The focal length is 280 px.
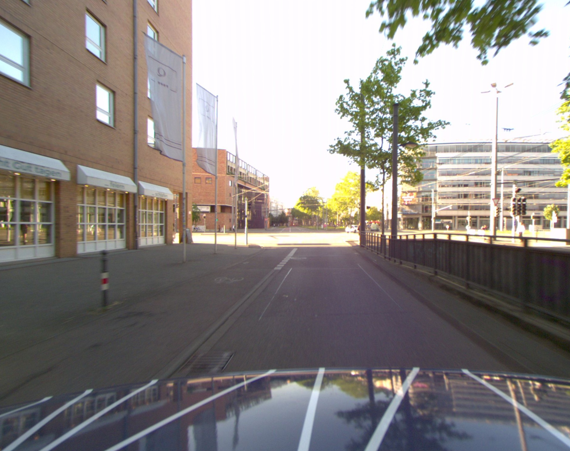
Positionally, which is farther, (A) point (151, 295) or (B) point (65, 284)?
(B) point (65, 284)

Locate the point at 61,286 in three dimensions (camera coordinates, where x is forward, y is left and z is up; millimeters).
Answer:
(7813, 5455, -1528)

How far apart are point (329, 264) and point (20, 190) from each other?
11.2 meters

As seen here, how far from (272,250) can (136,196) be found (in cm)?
818

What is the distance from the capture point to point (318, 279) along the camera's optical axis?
337 inches

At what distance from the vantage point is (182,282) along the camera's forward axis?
8448mm

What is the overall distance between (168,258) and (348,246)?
11.9m

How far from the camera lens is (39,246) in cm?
1198

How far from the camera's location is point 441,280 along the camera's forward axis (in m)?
5.38

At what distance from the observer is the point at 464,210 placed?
71.8 metres

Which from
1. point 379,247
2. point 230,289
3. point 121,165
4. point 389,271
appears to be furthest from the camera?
point 121,165

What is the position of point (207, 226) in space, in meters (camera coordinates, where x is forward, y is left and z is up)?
(71.44, 17.97, -0.36)

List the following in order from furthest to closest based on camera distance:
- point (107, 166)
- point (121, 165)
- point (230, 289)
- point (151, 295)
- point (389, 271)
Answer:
1. point (121, 165)
2. point (107, 166)
3. point (389, 271)
4. point (230, 289)
5. point (151, 295)

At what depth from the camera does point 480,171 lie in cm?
7073

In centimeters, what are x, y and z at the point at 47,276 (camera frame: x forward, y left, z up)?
(900, 663, -147)

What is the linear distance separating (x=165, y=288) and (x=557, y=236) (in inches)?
918

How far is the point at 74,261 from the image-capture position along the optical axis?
11867mm

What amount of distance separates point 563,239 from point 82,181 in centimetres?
2681

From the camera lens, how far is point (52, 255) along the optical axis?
38.8ft

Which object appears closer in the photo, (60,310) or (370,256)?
(60,310)

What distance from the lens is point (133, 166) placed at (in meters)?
15.9

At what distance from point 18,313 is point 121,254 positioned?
31.0 ft

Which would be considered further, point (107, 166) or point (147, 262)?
point (107, 166)
